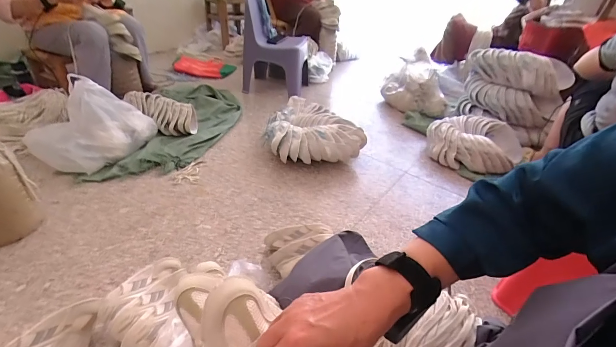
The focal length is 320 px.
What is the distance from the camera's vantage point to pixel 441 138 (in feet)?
5.163

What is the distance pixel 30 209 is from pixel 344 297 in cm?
117.4

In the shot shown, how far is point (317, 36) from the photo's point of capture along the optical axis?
261.6 cm

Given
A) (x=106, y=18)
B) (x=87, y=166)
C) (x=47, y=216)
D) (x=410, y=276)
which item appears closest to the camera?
(x=410, y=276)

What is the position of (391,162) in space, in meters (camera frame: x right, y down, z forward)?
(0.408, -0.053, 1.550)

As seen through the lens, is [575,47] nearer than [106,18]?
No

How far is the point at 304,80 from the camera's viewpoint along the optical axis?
2362 millimetres

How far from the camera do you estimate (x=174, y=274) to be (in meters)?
0.863

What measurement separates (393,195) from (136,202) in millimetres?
1017

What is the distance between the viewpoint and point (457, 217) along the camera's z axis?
1.060 feet

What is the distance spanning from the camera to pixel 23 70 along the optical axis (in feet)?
5.740

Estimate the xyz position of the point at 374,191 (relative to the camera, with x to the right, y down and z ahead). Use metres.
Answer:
(0.284, 0.078, 1.355)

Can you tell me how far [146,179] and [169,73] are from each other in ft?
4.395

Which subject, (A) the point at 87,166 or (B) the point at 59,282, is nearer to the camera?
(B) the point at 59,282

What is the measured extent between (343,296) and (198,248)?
840mm

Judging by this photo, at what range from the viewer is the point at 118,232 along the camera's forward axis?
1.071m

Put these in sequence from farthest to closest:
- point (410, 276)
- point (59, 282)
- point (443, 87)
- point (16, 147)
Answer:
point (443, 87) → point (16, 147) → point (59, 282) → point (410, 276)

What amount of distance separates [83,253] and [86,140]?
525 millimetres

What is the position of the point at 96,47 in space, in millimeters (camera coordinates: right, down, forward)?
(-1051, -623, 1586)

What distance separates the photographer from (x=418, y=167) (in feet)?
5.033

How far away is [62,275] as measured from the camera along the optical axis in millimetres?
919

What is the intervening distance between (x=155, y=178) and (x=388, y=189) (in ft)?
3.228

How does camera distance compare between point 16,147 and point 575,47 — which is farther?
point 575,47
